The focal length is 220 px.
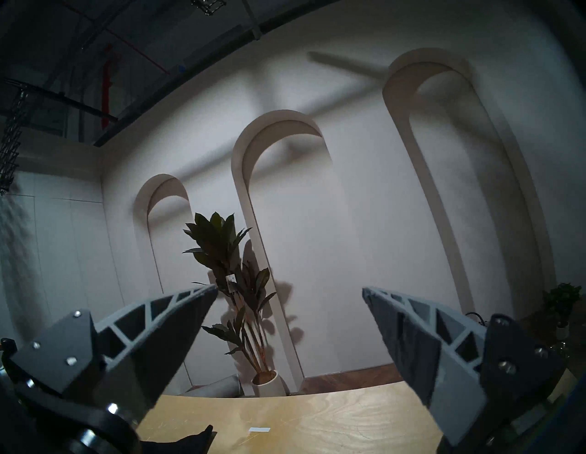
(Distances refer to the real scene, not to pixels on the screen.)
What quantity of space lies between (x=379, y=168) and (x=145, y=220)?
7.922 feet

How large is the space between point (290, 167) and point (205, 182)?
0.760 meters

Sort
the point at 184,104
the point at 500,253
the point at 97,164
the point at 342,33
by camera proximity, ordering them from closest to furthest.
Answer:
the point at 500,253, the point at 342,33, the point at 184,104, the point at 97,164

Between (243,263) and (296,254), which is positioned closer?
(243,263)

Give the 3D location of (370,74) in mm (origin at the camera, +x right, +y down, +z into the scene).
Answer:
(604, -1136, 1532)

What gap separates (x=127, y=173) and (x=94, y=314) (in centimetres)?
151.2

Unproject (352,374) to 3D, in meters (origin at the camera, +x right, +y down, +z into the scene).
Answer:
(0.491, 1.167, 1.630)

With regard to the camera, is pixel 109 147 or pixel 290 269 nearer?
pixel 290 269

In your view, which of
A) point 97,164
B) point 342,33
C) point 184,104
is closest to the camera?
point 342,33

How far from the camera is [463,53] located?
1304 millimetres

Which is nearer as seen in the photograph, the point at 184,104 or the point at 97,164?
the point at 184,104

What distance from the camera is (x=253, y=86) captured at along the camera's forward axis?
1.828 m

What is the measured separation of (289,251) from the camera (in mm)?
1885

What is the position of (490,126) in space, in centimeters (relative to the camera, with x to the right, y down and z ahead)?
(153.6, -76.1, 141.0)

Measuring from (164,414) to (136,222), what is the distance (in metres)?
2.284

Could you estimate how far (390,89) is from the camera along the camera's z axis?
1.664 m

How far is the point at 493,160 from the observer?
1.405 meters

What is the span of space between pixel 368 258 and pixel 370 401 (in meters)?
1.219

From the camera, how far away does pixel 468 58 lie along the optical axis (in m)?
1.292

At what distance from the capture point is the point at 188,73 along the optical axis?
6.897 feet

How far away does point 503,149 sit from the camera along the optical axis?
1377mm

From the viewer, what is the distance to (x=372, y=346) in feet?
5.379

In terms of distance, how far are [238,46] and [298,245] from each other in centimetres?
197.4
